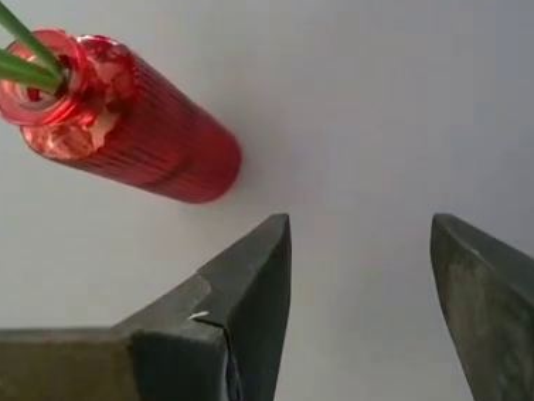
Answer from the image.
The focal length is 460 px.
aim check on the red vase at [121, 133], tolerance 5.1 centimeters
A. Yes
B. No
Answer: B. No
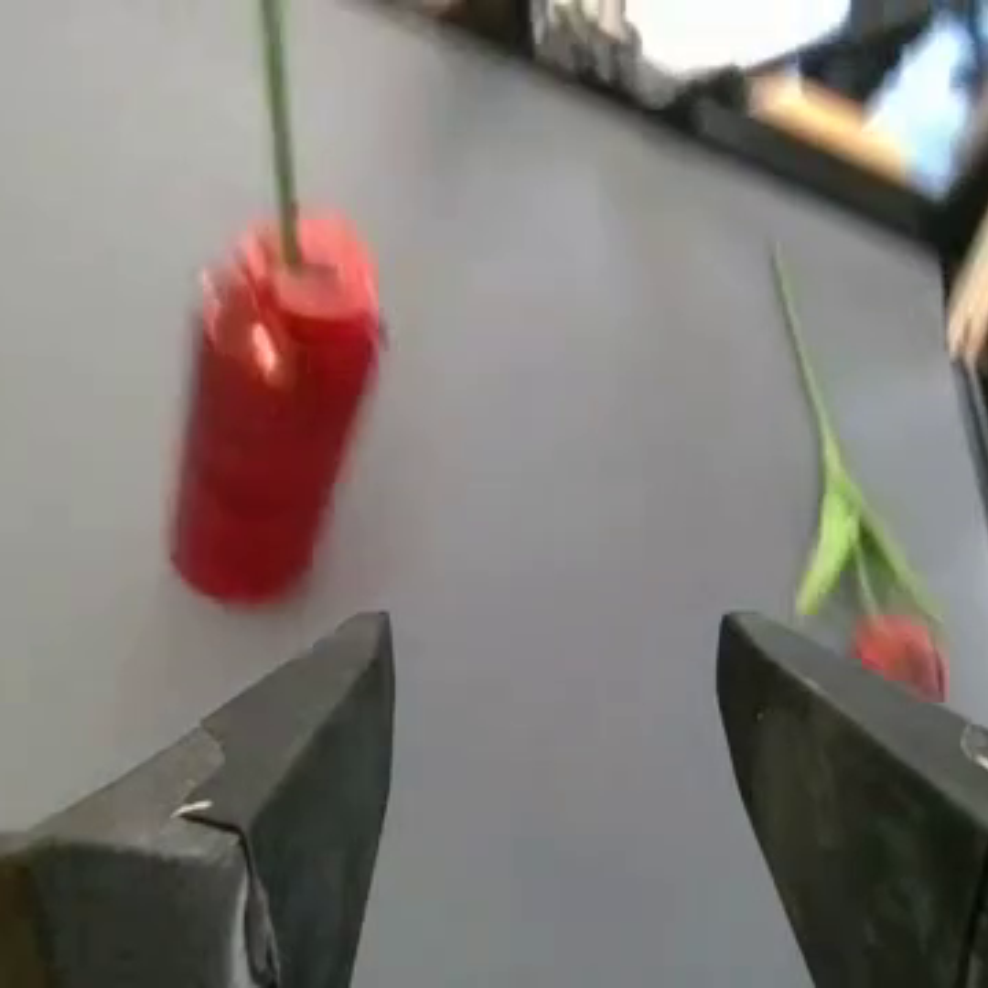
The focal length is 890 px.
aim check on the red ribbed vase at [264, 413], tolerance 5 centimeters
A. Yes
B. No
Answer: B. No
